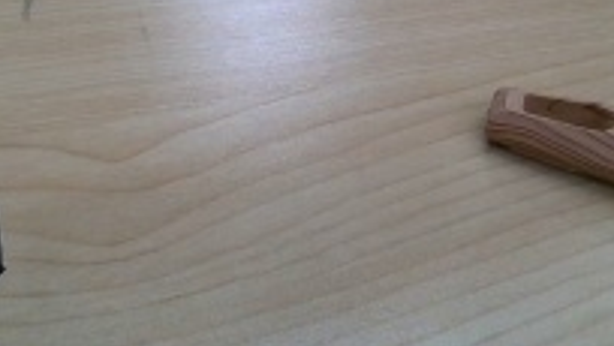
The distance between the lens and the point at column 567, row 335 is 14 centimetres.
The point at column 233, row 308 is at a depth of 14 centimetres.
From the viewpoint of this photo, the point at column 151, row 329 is 13 centimetres away.
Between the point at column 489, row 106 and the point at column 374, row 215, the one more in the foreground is the point at column 374, row 215.
